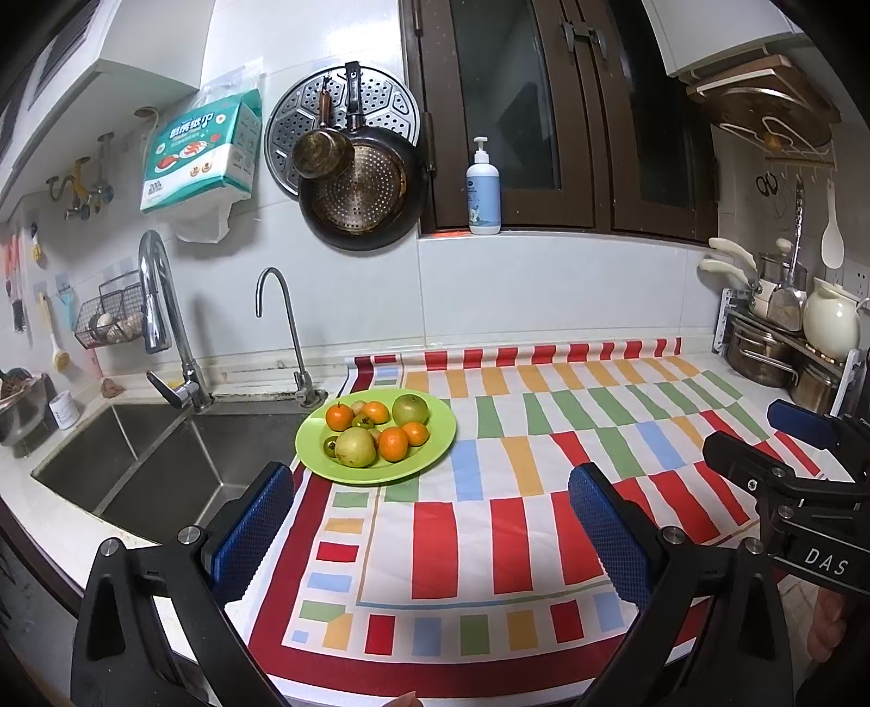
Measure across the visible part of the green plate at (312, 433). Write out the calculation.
True size ≈ 21.6 cm
Edges: (297, 454), (455, 417)
Apparent size = √((455 − 297)² + (454 − 417)²) = 162 px
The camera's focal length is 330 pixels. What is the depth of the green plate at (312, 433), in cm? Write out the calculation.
Distance from the camera = focal length × true size ÷ apparent size = 330 × 21.6 ÷ 162 = 44.0 cm
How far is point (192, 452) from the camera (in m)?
0.567
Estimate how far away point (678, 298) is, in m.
0.589
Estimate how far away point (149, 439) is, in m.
0.494
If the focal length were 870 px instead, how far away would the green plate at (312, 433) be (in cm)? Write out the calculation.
Distance from the camera = focal length × true size ÷ apparent size = 870 × 21.6 ÷ 162 = 116.0 cm
